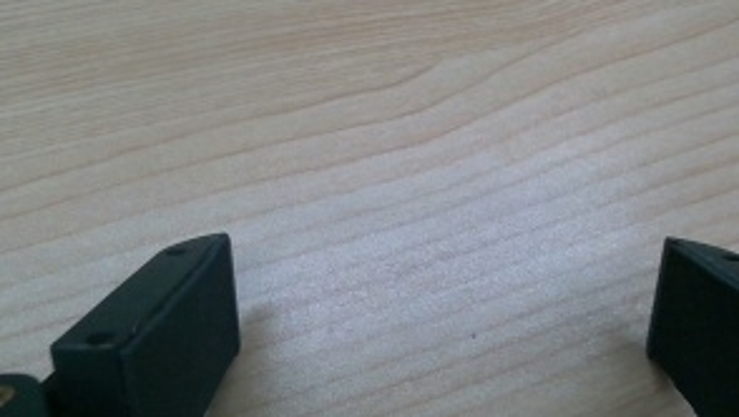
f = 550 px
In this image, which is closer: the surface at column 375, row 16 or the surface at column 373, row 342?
Between the surface at column 375, row 16 and the surface at column 373, row 342, the one that comes first in depth is the surface at column 373, row 342.
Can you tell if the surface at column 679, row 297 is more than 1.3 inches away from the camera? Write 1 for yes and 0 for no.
1
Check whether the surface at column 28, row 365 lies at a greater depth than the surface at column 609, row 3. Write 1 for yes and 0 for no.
0
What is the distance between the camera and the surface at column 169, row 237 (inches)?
The camera depth at the surface at column 169, row 237 is 4.6 inches.
